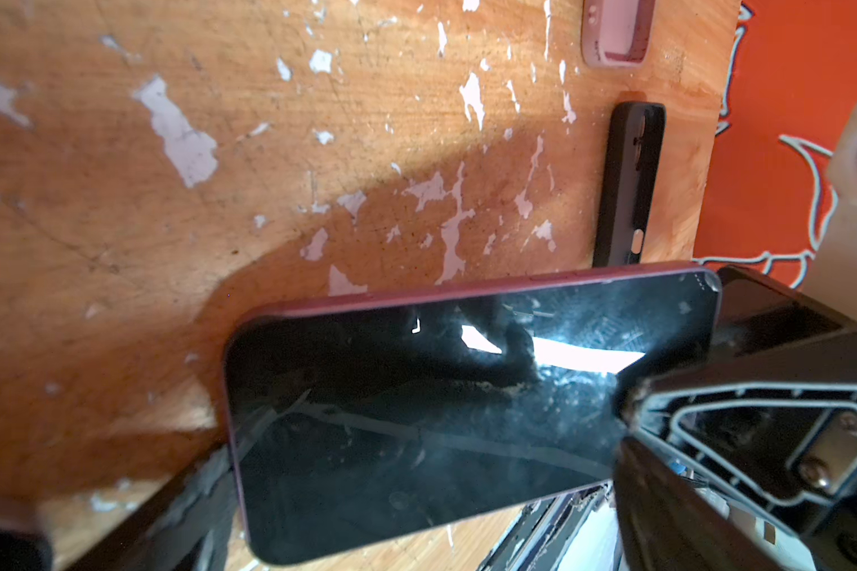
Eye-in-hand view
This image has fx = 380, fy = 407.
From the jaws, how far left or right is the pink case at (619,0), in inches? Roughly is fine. 4 inches right
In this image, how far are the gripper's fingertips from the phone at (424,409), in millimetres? 13 millimetres
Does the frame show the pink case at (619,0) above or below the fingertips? above
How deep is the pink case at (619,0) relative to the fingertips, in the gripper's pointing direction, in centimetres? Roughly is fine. 18 centimetres
